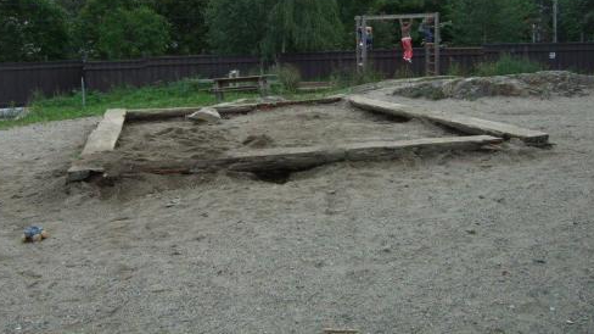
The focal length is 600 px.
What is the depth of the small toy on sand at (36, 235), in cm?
397.9
